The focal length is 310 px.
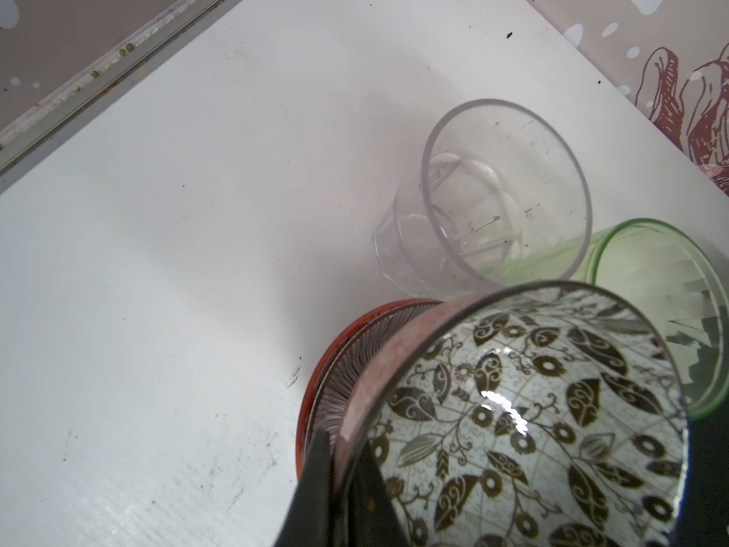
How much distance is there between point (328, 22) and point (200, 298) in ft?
0.703

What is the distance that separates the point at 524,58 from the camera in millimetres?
286

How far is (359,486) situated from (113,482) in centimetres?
15.7

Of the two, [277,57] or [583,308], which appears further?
[277,57]

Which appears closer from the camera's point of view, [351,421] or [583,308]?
[351,421]

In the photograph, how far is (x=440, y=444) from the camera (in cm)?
11.8

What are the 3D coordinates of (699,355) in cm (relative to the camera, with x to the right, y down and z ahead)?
(16.0, 3.7, 16.4)

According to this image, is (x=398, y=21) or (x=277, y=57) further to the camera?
(x=398, y=21)

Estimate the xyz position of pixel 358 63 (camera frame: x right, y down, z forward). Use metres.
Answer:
(-0.006, -0.150, 0.233)

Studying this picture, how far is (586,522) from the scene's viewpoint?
0.114 metres

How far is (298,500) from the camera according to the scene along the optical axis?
6.6 centimetres

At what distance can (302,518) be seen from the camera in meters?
0.062

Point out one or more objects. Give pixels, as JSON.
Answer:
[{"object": "clear glass", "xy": [493, 199]}]

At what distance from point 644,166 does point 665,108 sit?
0.291ft

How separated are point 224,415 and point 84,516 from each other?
0.074 m

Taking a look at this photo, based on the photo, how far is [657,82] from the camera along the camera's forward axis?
327mm

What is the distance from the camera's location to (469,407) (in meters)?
0.123

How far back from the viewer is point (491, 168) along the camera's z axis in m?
0.177
